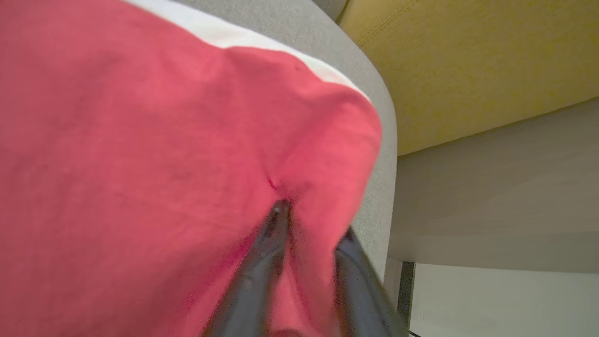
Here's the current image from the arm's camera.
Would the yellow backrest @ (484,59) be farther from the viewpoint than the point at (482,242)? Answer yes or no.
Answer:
No
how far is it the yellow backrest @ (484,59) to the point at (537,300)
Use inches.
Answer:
About 19.6in.
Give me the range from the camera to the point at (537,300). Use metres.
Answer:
Maybe 0.467m.
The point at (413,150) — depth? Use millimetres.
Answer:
It's about 504mm away.
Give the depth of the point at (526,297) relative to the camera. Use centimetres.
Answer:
It's 48.4cm away.
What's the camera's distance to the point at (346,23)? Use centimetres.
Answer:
It's about 40.4cm away.
